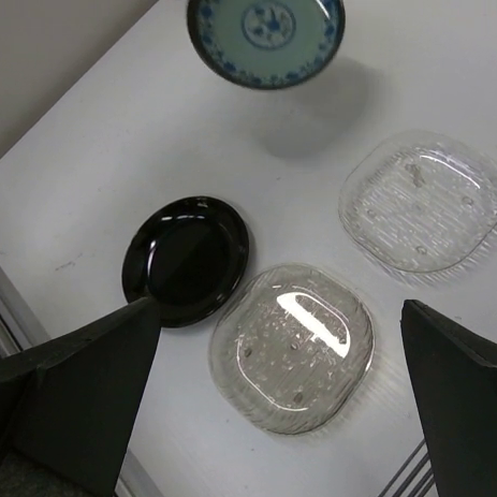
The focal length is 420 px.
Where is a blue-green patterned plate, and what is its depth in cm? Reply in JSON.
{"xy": [260, 43], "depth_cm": 41.3}
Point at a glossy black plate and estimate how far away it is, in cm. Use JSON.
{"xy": [186, 258], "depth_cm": 45.7}
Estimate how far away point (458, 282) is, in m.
0.369
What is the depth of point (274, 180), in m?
0.471
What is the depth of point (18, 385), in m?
0.076
